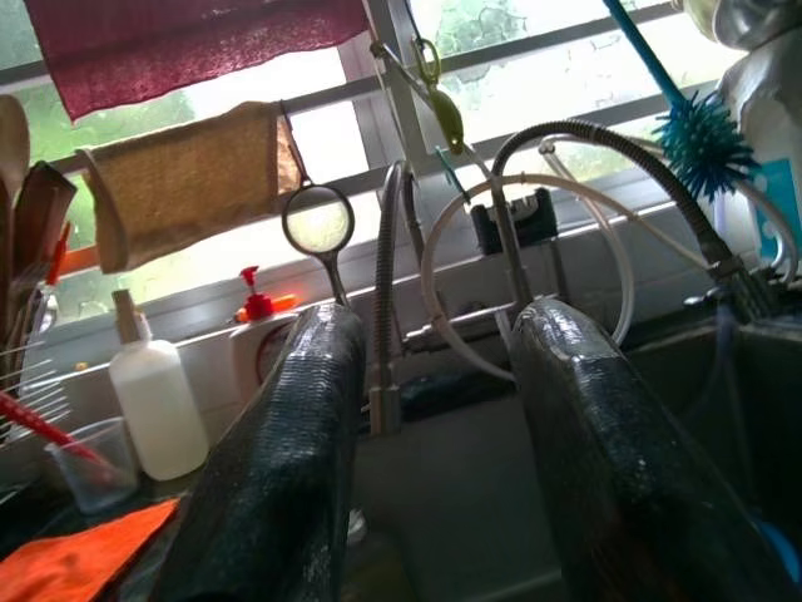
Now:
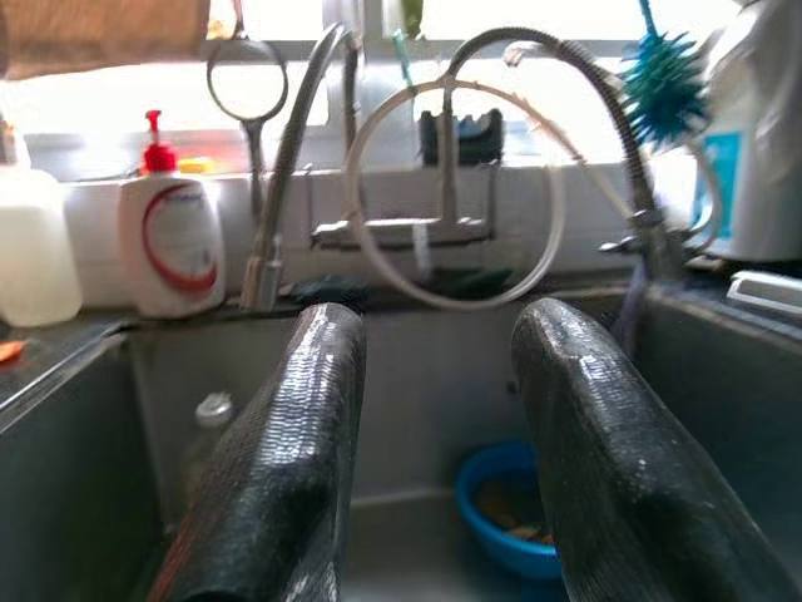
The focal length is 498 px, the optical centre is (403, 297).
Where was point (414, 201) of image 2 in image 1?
[488, 291]
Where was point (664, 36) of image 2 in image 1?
[692, 103]
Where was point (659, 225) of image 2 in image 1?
[740, 270]
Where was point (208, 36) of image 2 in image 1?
[279, 193]
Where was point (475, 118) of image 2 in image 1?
[524, 202]
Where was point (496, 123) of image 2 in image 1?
[545, 201]
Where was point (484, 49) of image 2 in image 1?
[522, 147]
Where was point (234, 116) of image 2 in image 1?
[312, 253]
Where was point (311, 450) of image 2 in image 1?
on the gripper
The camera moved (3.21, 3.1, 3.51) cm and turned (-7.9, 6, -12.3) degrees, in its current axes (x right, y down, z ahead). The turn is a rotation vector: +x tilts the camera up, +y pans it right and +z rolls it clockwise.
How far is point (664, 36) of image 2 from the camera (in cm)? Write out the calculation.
In image 1: (692, 103)
Lens distortion: small
With the camera's turn undone = (692, 103) rotated by (7.9, -6, 12.3) degrees = (681, 96)
Parallax in y = 96 - 36 = 60 px
Pixels from centre = 96 - 297 = -201 px
Depth = (focal length * move down - pixels from centre * move ahead) / parallax = (498 * 3.1 - (-201) * 3.51) / 60 = (1543.8 - (-705.51)) / 60 = 2249.31 / 60 = 37.5 cm
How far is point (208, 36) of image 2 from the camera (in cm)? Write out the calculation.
In image 1: (279, 193)
Lens distortion: small
With the camera's turn undone = (279, 193) rotated by (7.9, -6, 12.3) degrees = (250, 83)
Parallax in y = 83 - 36 = 47 px
Pixels from centre = 83 - 297 = -214 px
Depth = (focal length * move down - pixels from centre * move ahead) / parallax = (498 * 3.1 - (-214) * 3.51) / 47 = (1543.8 - (-751.14)) / 47 = 2294.94 / 47 = 48.8 cm
